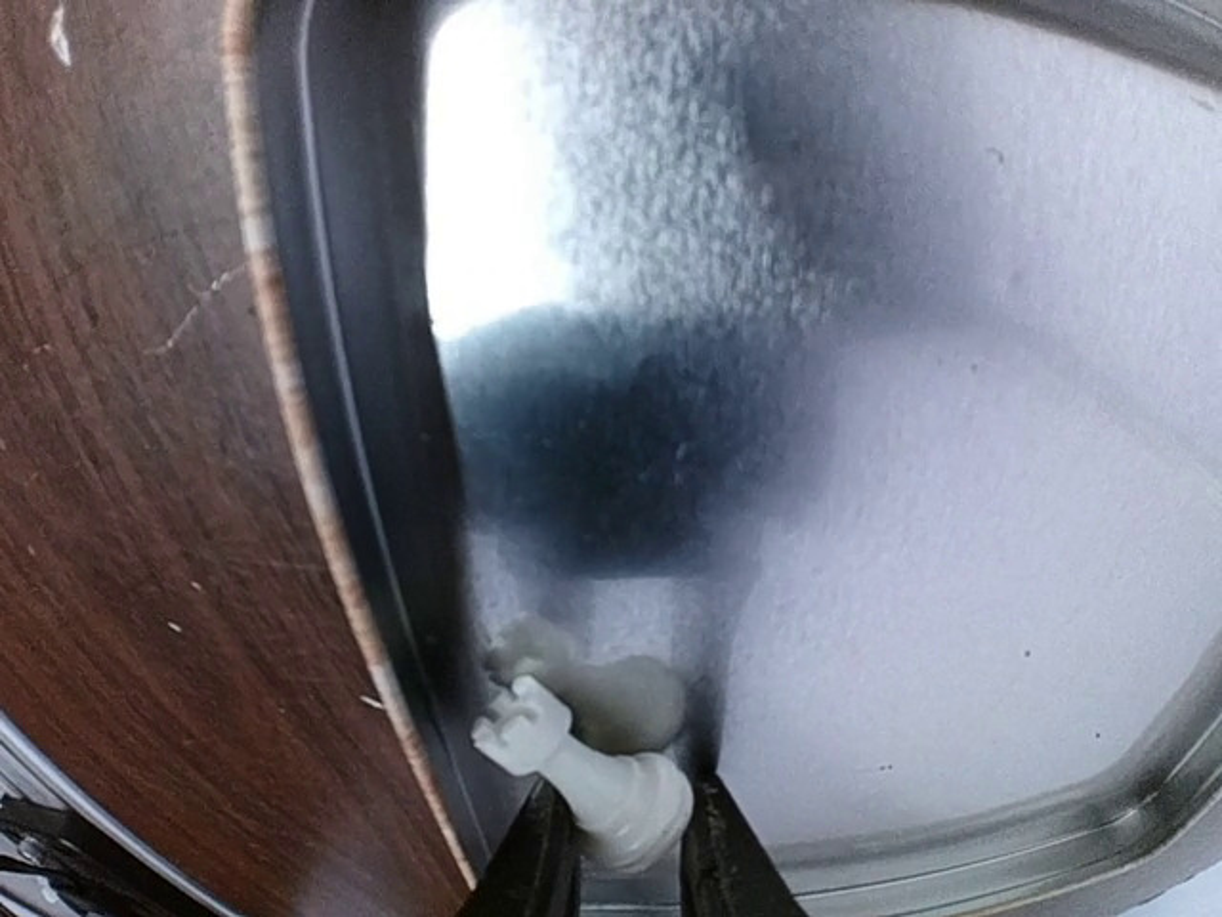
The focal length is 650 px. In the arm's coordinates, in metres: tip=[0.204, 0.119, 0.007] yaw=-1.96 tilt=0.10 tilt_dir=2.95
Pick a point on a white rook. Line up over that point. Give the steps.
White rook: at (592, 774)
Where the gripper would land: (630, 800)
Offset right in the image: about -0.004 m
Offset up in the image: about 0.019 m
Image right, in the arm's axes = (cos(yaw), sin(yaw)) = (cos(-1.96), sin(-1.96)) = (-0.379, -0.925)
Image up, in the arm's axes = (-sin(yaw), cos(yaw)) = (0.925, -0.379)
Move = offset right * image right + offset up * image up = -0.004 * (-0.379, -0.925) + 0.019 * (0.925, -0.379) = (0.019, -0.004) m
Goal = tip + move = (0.204, 0.119) + (0.019, -0.004) = (0.223, 0.115) m
Length of the move = sqrt(0.019^2 + (-0.004)^2) = 0.019 m
Lined up already (within 0.02 m)? 0.019 < 0.02, so yes
